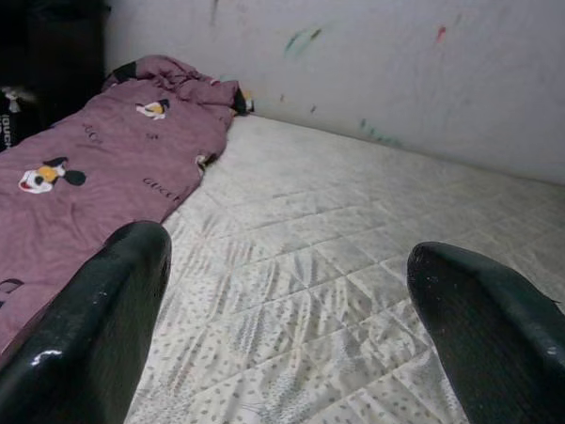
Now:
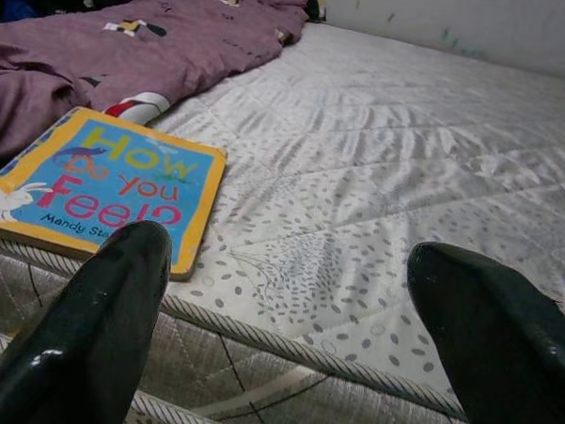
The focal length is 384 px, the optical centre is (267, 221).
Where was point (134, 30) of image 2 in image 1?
[52, 182]
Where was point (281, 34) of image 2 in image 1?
[202, 157]
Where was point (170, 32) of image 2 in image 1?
[89, 178]
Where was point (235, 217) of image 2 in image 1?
out of view
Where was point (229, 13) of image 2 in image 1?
[154, 131]
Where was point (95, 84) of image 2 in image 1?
[0, 302]
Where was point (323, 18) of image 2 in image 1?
[251, 109]
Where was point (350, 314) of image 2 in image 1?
out of view
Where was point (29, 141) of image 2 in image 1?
out of view
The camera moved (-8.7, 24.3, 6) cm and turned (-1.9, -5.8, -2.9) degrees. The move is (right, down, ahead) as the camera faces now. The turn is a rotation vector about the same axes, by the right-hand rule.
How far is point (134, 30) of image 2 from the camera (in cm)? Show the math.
Same point in image 1: (52, 182)
Lens distortion: small
With the camera's turn undone = (52, 182) rotated by (1.9, 5.8, 2.9) degrees = (102, 162)
Parallax in y = 162 − 30 = 132 px
Pixels from centre = 162 − 221 = -59 px
Depth = (focal length × move down − pixels from centre × move ahead) / parallax = (384 × 24.3 − (-59) × 6) / 132 = (9331.2 − (-354)) / 132 = 9685.2 / 132 = 73.4 cm
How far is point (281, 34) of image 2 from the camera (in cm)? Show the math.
Same point in image 1: (202, 157)
Lens distortion: small
With the camera's turn undone = (202, 157) rotated by (1.9, 5.8, 2.9) degrees = (245, 142)
Parallax in y = 142 − 34 = 108 px
Pixels from centre = 142 − 221 = -79 px
Depth = (focal length × move down − pixels from centre × move ahead) / parallax = (384 × 24.3 − (-79) × 6) / 108 = (9331.2 − (-474)) / 108 = 9805.2 / 108 = 90.8 cm
